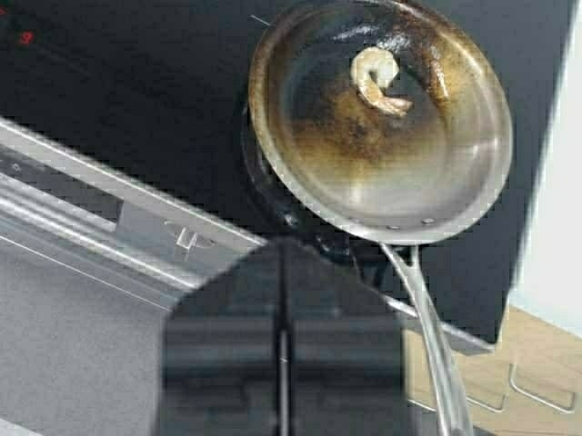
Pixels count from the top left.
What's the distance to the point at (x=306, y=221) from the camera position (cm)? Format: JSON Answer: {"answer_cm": 43.1}
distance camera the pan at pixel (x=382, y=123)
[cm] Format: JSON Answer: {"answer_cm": 47.3}
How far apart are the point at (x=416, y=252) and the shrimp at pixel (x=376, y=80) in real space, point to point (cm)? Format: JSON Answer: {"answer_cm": 14.2}
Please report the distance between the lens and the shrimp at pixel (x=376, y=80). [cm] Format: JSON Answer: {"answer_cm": 47.6}
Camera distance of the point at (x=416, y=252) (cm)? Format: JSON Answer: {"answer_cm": 44.2}
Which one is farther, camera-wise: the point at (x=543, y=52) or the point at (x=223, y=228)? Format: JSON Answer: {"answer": "point at (x=543, y=52)"}
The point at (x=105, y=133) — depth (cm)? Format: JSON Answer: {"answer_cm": 41.3}
